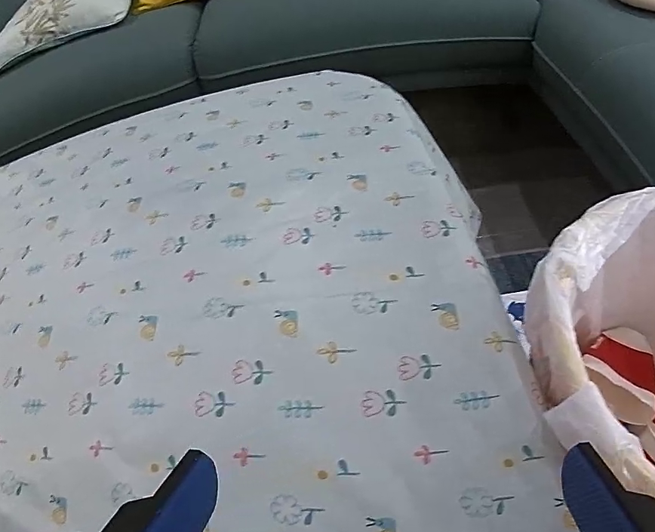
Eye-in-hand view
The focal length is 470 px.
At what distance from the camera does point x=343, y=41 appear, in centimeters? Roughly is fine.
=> 81 cm.
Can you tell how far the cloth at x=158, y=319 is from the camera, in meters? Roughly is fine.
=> 0.30 m.
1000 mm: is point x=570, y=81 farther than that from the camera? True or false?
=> False.
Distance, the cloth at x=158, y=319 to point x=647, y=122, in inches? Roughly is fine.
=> 27 in.
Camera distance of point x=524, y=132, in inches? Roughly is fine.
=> 43 in.
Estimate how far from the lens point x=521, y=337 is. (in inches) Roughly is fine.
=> 11 in.
